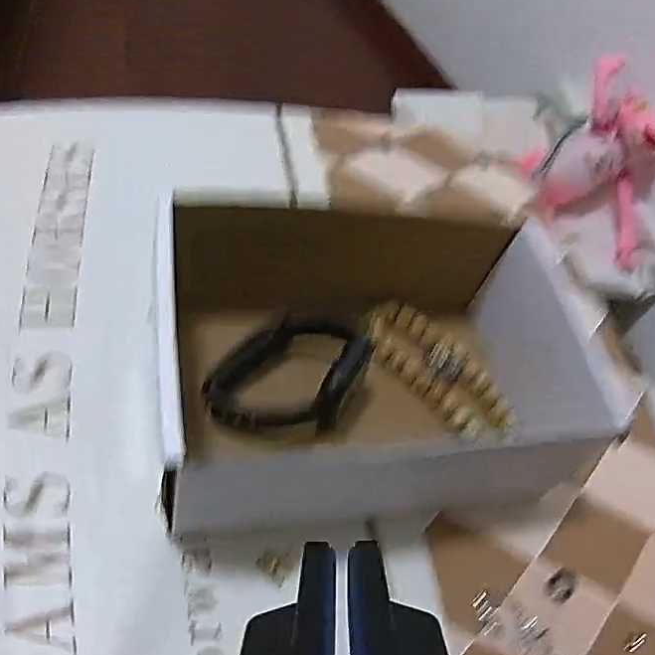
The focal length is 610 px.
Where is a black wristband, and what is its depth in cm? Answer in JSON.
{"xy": [267, 345], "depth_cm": 27.3}
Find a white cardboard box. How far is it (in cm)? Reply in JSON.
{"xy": [555, 372], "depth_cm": 27.2}
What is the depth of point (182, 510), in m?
0.205
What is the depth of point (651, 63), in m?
0.764
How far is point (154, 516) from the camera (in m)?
0.234
